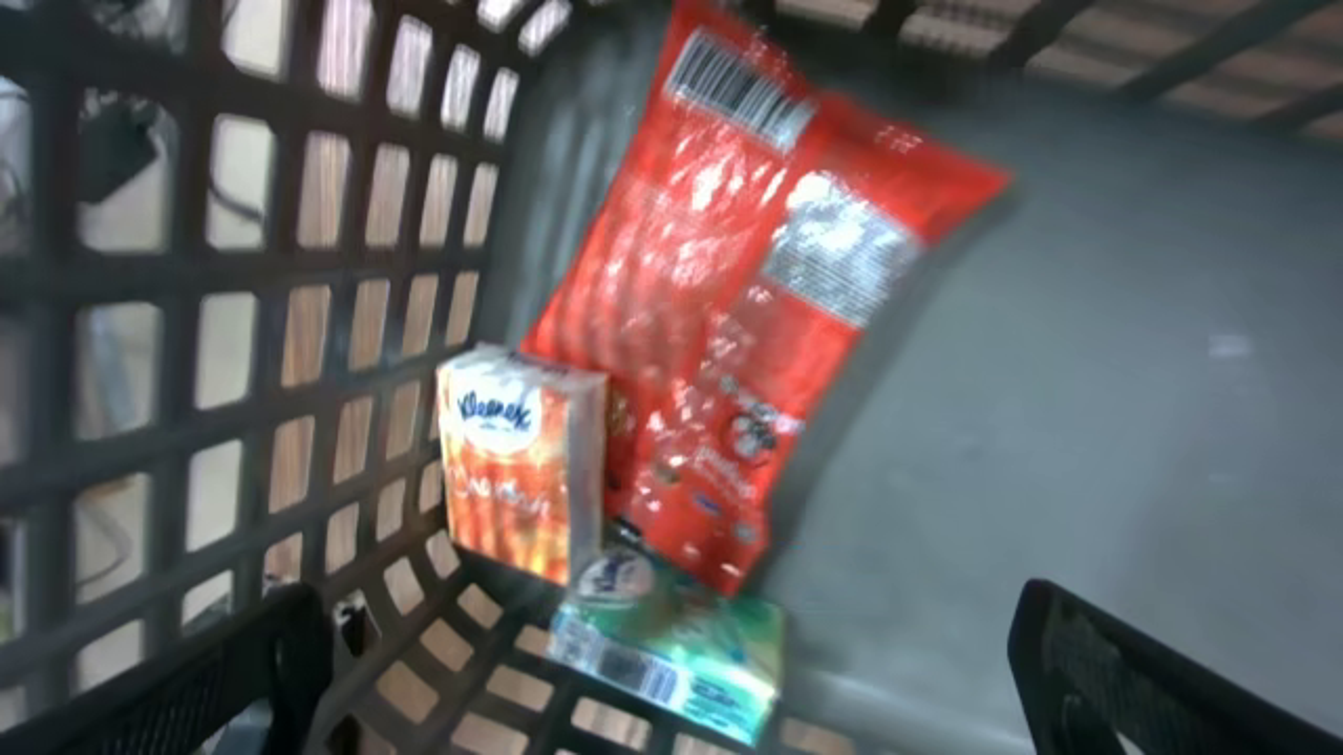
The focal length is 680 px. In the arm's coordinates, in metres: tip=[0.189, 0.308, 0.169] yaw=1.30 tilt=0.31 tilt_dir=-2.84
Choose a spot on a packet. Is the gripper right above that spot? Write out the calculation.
Packet: at (519, 405)
Where the gripper would land: (736, 414)
Offset right in the image: about -0.065 m
Offset up in the image: about 0.002 m
Image right, in the arm's axes = (cos(yaw), sin(yaw)) = (cos(1.30), sin(1.30)) = (0.267, 0.964)
Image up, in the arm's axes = (-sin(yaw), cos(yaw)) = (-0.964, 0.267)
Move = offset right * image right + offset up * image up = -0.065 * (0.267, 0.964) + 0.002 * (-0.964, 0.267) = (-0.019, -0.062) m
Goal = tip + move = (0.189, 0.308) + (-0.019, -0.062) = (0.170, 0.246) m
Distance to move = sqrt((-0.019)^2 + (-0.062)^2) = 0.065 m
Lined up (within 0.02 m)? 0.065 >= 0.02, so no
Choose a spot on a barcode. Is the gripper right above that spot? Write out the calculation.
Barcode: at (710, 80)
Where the gripper would land: (736, 414)
Offset right in the image: about -0.010 m
Offset up in the image: about 0.097 m
Image right, in the arm's axes = (cos(yaw), sin(yaw)) = (cos(1.30), sin(1.30)) = (0.267, 0.964)
Image up, in the arm's axes = (-sin(yaw), cos(yaw)) = (-0.964, 0.267)
Move = offset right * image right + offset up * image up = -0.010 * (0.267, 0.964) + 0.097 * (-0.964, 0.267) = (-0.096, 0.016) m
Goal = tip + move = (0.189, 0.308) + (-0.096, 0.016) = (0.093, 0.324) m
Distance to move = sqrt((-0.096)^2 + 0.016^2) = 0.097 m
Lined up (within 0.02 m)? 0.097 >= 0.02, so no
